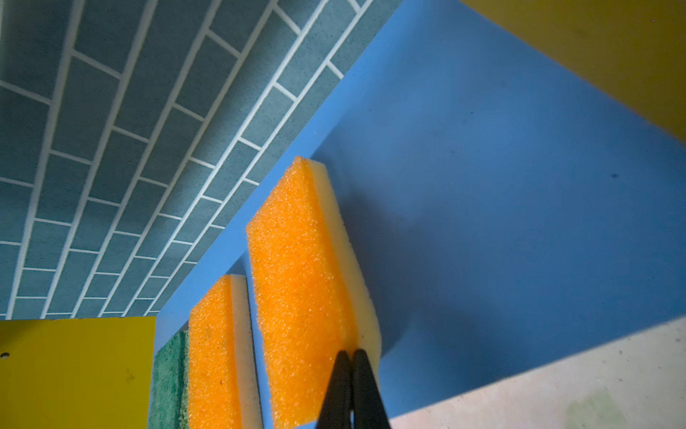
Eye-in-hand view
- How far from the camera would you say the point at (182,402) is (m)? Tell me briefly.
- Depth: 0.222 meters.
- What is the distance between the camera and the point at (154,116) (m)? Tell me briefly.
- Depth: 0.296 meters.
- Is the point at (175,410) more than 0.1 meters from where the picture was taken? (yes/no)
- Yes
